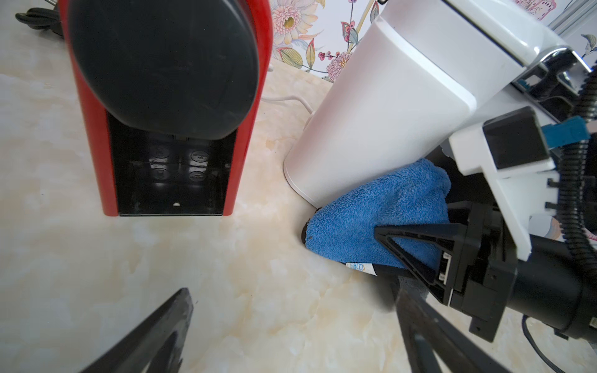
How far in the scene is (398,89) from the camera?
167 millimetres

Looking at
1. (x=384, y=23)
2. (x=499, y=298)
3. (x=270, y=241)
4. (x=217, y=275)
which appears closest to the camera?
(x=499, y=298)

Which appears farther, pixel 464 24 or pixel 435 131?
pixel 435 131

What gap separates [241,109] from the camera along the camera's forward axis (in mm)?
94

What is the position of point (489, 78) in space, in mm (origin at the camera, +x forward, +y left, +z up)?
(150, -139, 69)

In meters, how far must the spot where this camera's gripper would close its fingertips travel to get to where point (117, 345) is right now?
0.063

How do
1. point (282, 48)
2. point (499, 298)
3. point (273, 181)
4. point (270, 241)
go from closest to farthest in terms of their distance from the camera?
point (499, 298), point (270, 241), point (273, 181), point (282, 48)

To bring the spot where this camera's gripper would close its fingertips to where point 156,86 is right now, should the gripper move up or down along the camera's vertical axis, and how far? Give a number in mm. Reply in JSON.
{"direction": "up", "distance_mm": 84}

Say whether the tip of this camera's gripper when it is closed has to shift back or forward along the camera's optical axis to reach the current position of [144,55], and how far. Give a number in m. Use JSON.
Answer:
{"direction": "back", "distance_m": 0.025}

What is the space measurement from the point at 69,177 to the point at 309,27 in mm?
479

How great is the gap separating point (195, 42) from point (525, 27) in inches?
7.84

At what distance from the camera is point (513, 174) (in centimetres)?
13.2

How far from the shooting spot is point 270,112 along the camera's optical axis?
0.354m

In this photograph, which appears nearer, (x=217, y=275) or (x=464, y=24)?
(x=464, y=24)

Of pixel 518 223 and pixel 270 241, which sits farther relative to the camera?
pixel 270 241

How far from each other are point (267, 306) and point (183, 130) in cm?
16.7

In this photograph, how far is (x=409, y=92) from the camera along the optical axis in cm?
16.5

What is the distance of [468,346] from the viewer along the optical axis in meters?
0.064

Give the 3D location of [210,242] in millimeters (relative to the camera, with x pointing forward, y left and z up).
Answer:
(202, 82, -55)

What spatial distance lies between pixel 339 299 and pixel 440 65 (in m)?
0.222

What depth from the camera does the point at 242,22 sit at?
75 mm

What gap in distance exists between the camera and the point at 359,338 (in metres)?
0.216

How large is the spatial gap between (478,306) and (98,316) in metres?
0.264

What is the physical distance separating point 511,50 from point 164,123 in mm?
211

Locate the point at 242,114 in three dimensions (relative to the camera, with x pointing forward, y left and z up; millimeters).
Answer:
(95, 24, 29)

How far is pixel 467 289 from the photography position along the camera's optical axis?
149 millimetres

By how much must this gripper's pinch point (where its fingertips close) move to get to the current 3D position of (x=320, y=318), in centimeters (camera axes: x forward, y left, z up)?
(11.4, -2.5, -7.8)
